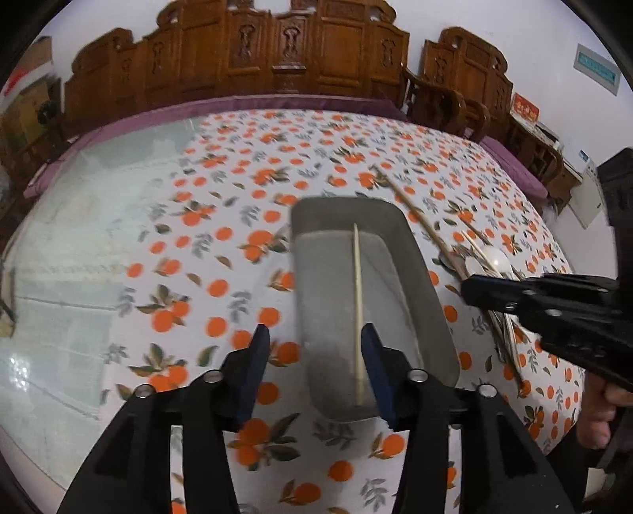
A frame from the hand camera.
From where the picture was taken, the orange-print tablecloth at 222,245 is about 26.7 centimeters away.
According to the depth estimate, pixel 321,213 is 26.4 centimeters from the camera.
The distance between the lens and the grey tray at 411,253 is 23.2 centimeters.
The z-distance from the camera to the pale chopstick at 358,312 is 23.2 centimeters.
